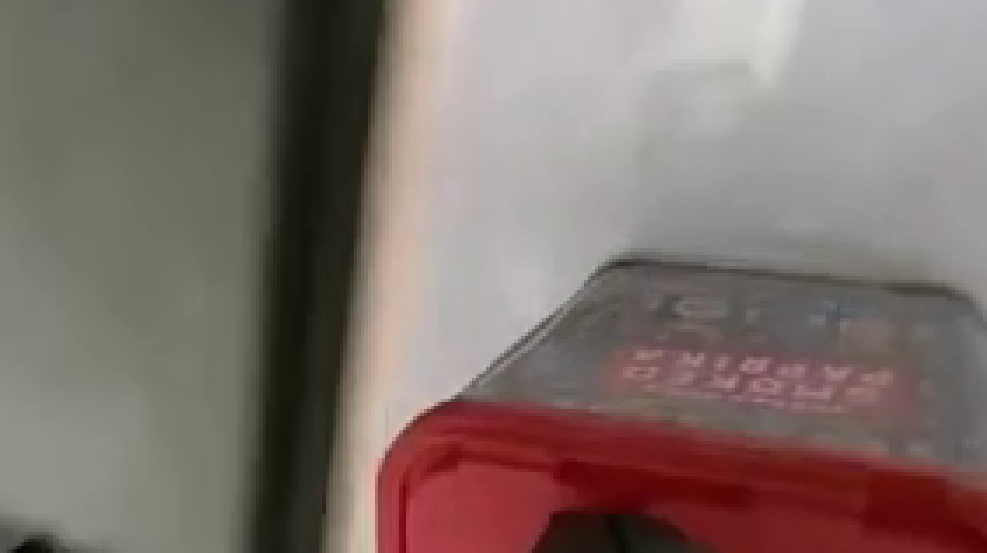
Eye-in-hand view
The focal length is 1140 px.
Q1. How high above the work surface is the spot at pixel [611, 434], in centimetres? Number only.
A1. 7.7

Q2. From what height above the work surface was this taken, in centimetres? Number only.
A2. 17.3

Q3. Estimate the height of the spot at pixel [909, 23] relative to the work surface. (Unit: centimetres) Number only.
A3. 0.0

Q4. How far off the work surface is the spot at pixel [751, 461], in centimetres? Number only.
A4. 7.8

